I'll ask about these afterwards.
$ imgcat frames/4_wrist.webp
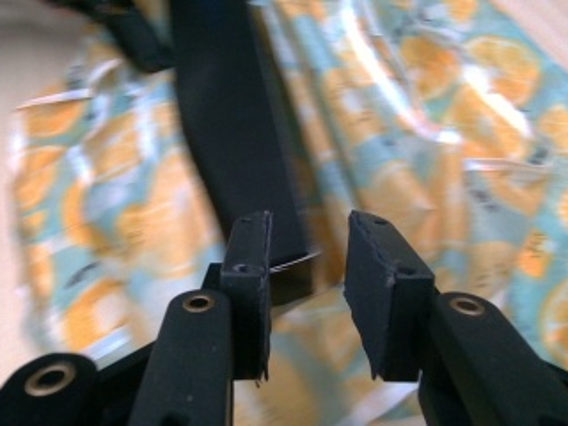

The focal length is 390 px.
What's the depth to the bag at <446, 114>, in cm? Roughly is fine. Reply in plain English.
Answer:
Looks like 22cm.
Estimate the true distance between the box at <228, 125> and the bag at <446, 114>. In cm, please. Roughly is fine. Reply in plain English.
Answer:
It comes to 12cm.
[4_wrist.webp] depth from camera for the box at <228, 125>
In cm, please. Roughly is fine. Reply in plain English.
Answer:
The box at <228, 125> sits about 18cm away.
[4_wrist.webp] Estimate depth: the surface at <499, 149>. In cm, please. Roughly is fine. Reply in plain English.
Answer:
About 21cm.
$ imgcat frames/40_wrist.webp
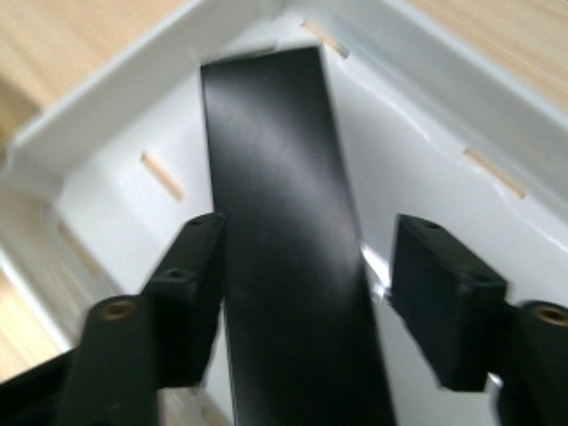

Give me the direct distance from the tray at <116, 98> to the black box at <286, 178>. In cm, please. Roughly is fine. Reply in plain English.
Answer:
Straight line: 10cm.
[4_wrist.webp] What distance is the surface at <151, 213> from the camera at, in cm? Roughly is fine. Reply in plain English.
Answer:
Maybe 21cm.
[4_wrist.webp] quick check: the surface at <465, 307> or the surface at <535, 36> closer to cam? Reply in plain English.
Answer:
It's the surface at <465, 307>.
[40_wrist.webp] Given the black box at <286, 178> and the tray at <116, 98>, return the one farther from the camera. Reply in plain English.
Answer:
The tray, I'd say.
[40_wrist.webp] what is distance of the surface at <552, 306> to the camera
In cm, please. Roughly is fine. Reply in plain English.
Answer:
Close to 7cm.
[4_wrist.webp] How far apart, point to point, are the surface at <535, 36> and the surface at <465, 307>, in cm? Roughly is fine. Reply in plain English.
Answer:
About 27cm, straight-line.
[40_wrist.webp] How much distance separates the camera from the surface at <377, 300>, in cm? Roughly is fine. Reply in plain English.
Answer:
Around 18cm.
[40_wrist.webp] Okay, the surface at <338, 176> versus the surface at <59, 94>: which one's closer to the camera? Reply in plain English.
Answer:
The surface at <338, 176> is closer.
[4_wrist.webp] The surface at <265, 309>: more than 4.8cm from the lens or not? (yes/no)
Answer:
yes
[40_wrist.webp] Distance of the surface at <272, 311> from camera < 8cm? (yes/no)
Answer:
no
